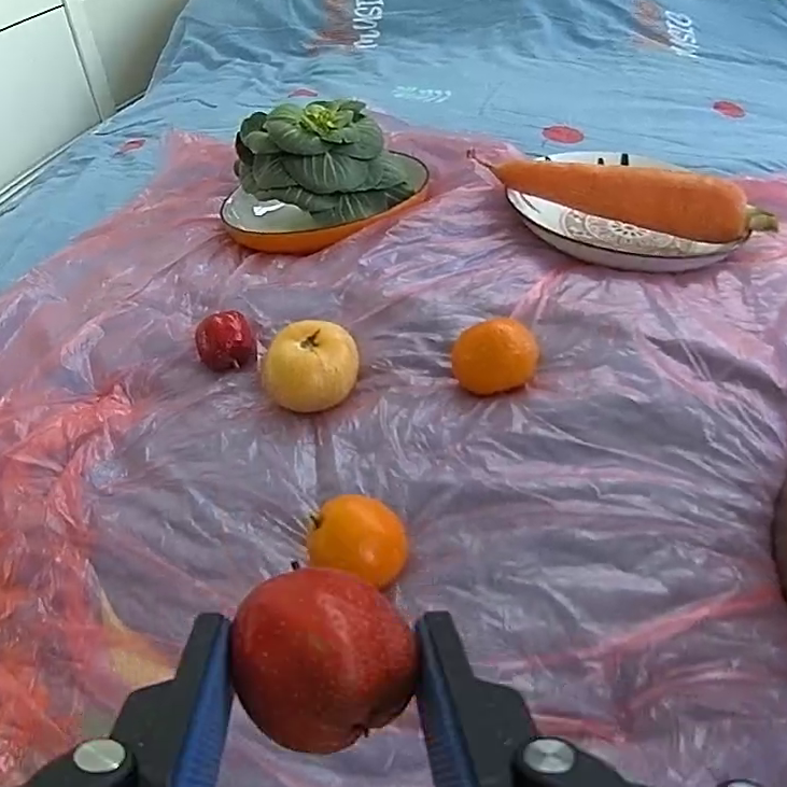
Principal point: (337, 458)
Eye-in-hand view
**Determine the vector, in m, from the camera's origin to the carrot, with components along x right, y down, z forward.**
(0.233, -0.177, 0.388)

